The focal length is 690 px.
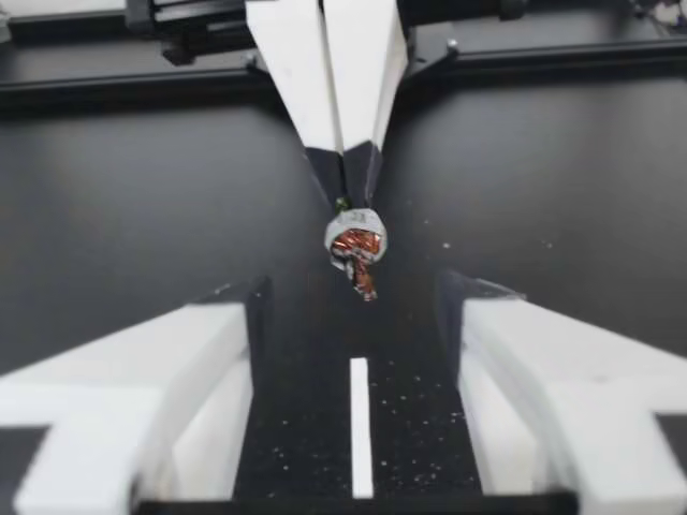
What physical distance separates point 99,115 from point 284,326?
0.338 metres

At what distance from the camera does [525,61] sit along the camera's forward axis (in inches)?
25.19

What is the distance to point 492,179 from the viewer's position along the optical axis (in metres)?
0.517

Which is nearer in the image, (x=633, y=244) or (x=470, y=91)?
(x=633, y=244)

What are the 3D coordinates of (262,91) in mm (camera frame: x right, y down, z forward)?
(-96, -153, 644)

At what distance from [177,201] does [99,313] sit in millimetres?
120

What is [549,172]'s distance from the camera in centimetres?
51.9

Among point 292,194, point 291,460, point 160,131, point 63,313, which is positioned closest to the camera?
point 291,460

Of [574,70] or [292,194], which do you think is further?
[574,70]

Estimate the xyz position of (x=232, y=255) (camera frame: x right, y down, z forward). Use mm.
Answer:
(-91, 1, 471)

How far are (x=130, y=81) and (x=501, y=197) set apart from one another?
37.3 cm

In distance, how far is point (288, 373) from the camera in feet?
1.280

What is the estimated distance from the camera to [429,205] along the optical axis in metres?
0.499

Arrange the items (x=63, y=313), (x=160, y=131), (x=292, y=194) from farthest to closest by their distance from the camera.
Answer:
1. (x=160, y=131)
2. (x=292, y=194)
3. (x=63, y=313)

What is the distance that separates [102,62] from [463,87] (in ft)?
1.245

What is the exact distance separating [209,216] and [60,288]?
4.46 inches

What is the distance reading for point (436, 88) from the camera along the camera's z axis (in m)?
0.628

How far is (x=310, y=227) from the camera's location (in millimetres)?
488

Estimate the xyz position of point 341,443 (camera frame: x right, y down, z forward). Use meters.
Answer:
(-0.012, 0.098, 0.354)

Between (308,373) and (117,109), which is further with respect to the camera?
(117,109)

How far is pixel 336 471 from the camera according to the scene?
342mm

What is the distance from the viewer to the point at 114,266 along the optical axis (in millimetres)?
471

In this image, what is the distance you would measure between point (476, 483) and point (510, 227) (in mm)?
197
